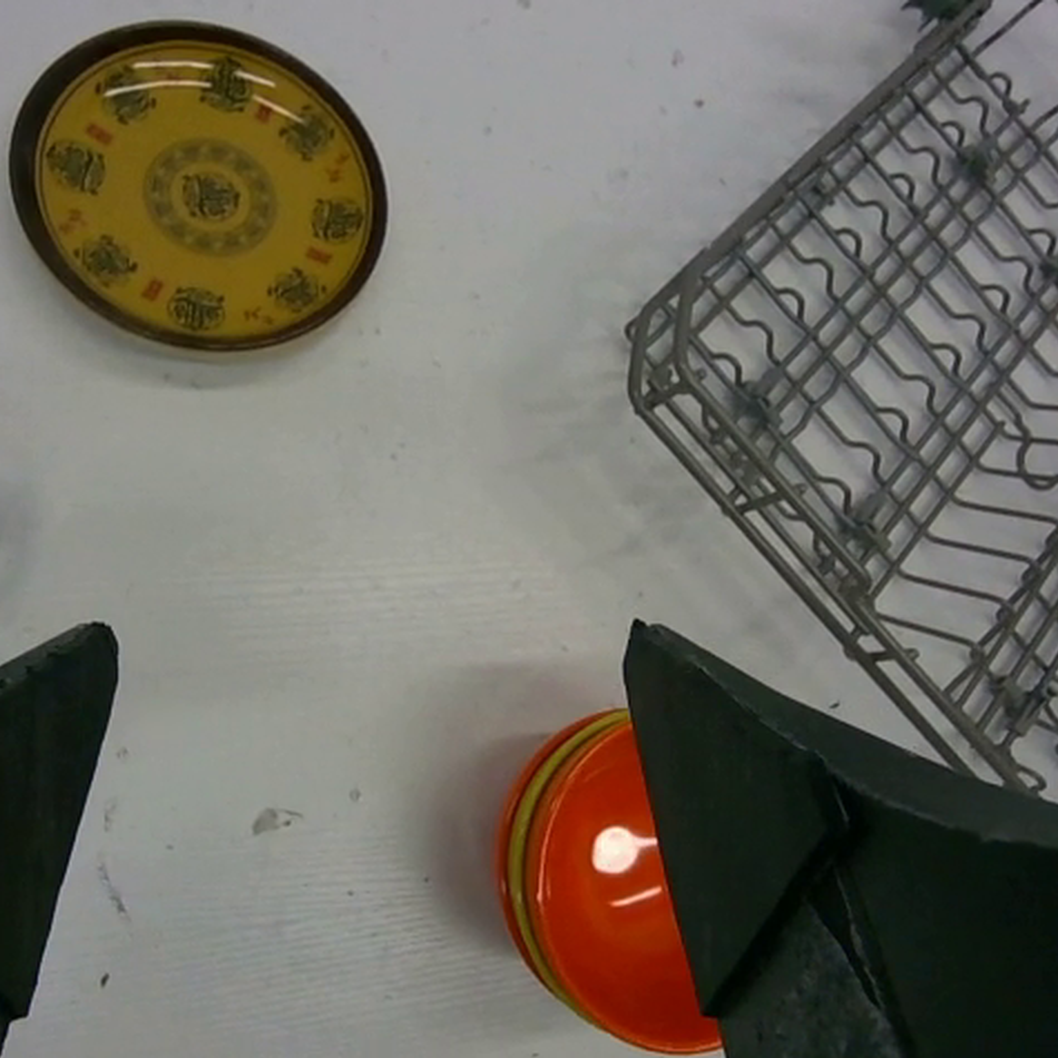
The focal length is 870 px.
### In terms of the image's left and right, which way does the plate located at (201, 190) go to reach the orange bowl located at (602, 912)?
right

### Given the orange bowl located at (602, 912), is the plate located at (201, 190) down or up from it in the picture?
up

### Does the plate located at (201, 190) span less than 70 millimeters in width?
no

